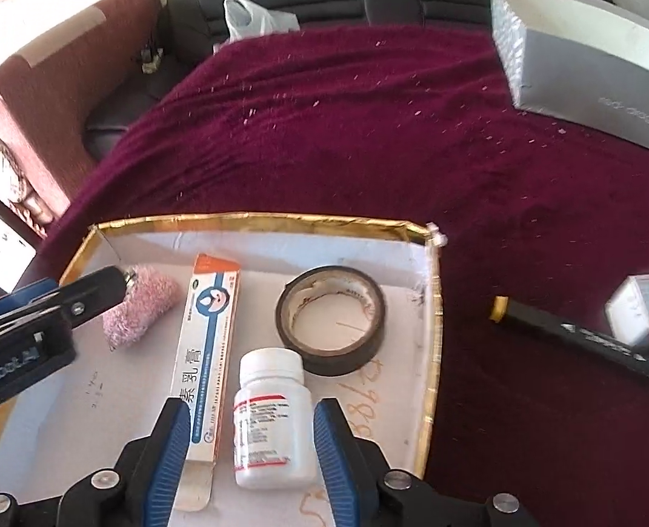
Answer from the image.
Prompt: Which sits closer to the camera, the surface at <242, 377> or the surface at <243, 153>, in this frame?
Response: the surface at <242, 377>

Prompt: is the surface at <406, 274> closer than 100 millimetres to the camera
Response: no

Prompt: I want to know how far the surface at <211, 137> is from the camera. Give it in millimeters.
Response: 356 millimetres

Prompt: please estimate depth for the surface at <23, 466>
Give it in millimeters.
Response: 154 millimetres

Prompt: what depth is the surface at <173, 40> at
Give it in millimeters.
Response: 1264 millimetres

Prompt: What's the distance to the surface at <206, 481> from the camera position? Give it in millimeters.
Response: 151 millimetres

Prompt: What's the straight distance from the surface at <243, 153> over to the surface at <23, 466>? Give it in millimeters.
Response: 309 millimetres

